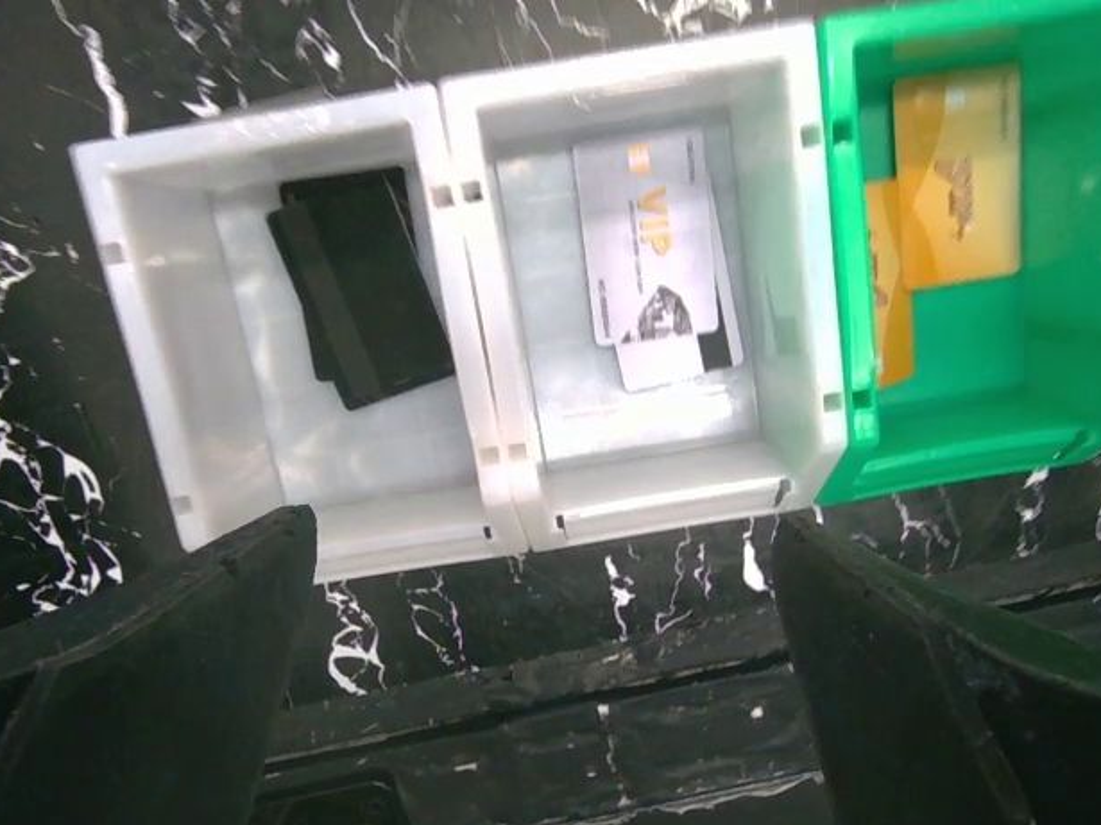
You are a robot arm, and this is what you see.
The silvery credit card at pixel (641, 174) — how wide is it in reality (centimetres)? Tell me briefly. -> The real-world width of the silvery credit card at pixel (641, 174) is close to 5.5 centimetres.
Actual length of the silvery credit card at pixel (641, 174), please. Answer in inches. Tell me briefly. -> The estimate for the length of the silvery credit card at pixel (641, 174) is 3.3 inches.
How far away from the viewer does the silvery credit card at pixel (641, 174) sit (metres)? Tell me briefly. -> The camera is separated from the silvery credit card at pixel (641, 174) by 0.324 metres.
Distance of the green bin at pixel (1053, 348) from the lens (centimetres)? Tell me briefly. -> In camera coordinates, the green bin at pixel (1053, 348) has a depth of 32.3 centimetres.
